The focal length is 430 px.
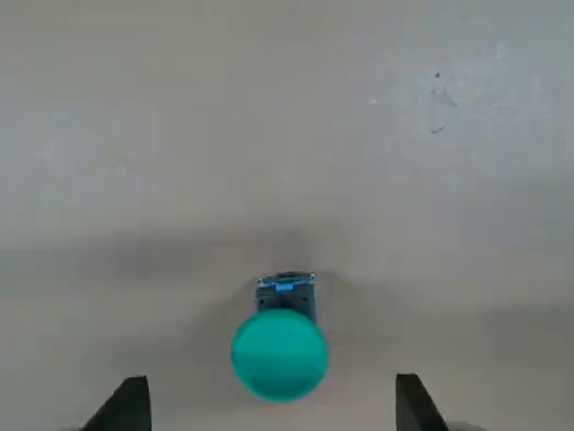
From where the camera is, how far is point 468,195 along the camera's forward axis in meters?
0.227

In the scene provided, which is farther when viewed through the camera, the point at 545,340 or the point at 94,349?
the point at 94,349

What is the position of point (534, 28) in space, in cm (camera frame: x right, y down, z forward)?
(12.8, -9.7, 21.8)

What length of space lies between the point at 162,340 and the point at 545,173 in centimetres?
23.3

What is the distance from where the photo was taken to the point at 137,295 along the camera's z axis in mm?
247

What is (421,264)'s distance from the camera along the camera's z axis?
23.2 cm

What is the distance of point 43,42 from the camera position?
240 mm

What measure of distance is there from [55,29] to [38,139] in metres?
0.061

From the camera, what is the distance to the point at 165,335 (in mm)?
248

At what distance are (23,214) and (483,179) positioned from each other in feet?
0.848

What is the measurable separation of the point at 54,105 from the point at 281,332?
0.183 metres

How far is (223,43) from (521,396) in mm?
257

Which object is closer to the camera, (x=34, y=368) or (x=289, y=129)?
(x=289, y=129)

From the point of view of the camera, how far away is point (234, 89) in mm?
233

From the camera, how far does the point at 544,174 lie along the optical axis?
0.732 ft

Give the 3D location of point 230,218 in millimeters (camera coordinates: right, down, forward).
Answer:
(-31, 2, 239)

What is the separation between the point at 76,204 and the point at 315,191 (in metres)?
0.136

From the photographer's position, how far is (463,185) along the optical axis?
22.7cm

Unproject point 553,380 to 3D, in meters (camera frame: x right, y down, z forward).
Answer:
(0.150, 0.093, 0.231)

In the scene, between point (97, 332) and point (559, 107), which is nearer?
point (559, 107)

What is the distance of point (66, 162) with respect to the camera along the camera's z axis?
24.4cm
